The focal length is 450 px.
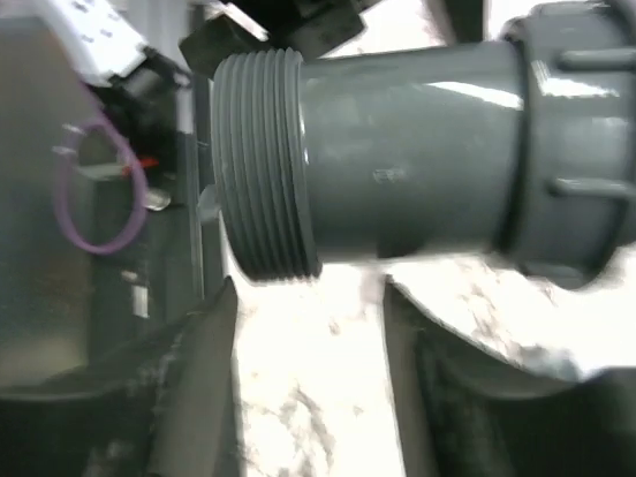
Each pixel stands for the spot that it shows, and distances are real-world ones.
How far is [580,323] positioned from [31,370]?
62.4cm

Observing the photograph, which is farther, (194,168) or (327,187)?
(194,168)

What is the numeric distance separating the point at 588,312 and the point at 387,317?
0.518 meters

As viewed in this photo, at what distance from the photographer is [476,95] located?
9.4cm

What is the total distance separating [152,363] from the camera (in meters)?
0.083

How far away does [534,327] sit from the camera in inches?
20.76

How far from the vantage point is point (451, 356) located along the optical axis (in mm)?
84

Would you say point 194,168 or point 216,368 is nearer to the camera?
point 216,368

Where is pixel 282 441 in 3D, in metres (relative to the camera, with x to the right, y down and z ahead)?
(-0.036, 0.212, 0.472)

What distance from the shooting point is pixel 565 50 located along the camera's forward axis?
93mm

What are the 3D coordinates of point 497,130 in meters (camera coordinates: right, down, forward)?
(0.037, -0.022, 0.093)

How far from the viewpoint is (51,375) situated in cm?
48.8

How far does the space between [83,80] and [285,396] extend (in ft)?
1.300

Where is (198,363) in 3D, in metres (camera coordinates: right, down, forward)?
(-0.026, 0.027, 0.098)

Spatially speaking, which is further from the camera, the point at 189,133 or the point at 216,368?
the point at 189,133

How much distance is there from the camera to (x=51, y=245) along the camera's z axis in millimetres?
542

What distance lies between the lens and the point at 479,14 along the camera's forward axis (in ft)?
0.567

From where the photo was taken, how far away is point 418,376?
85mm

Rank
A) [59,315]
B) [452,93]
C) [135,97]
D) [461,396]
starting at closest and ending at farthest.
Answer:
[461,396] < [452,93] < [135,97] < [59,315]

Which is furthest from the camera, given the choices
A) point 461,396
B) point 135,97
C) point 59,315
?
point 59,315

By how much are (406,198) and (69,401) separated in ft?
0.232

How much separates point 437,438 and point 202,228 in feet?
1.701

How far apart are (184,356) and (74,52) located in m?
0.455
